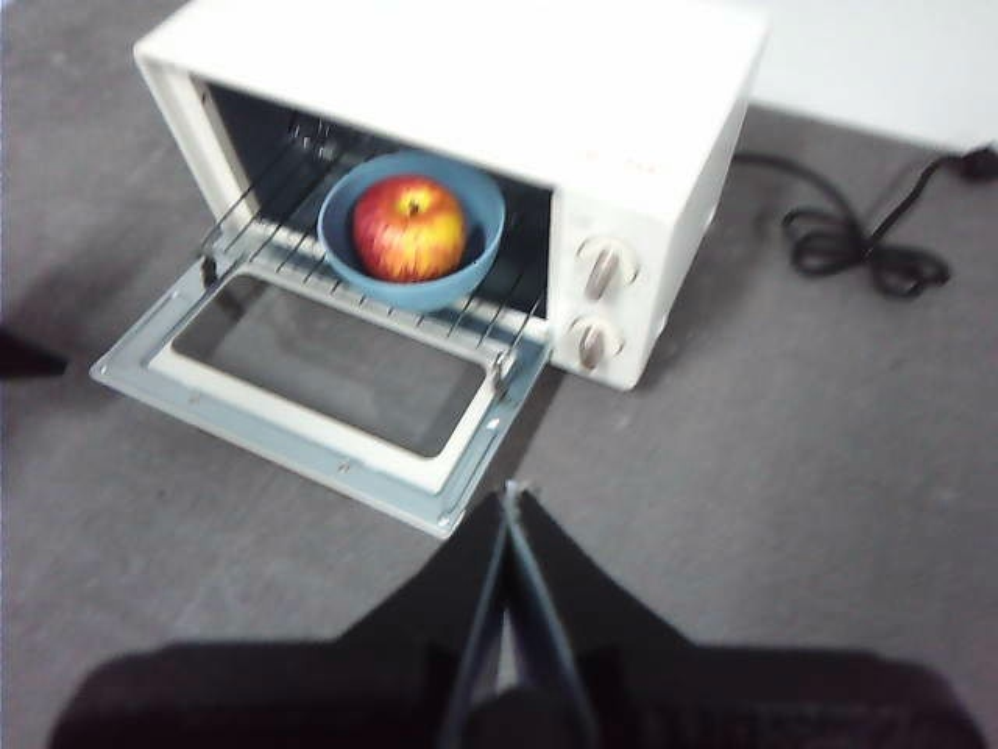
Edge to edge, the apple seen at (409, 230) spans 73 mm.
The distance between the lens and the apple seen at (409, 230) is 435 mm.
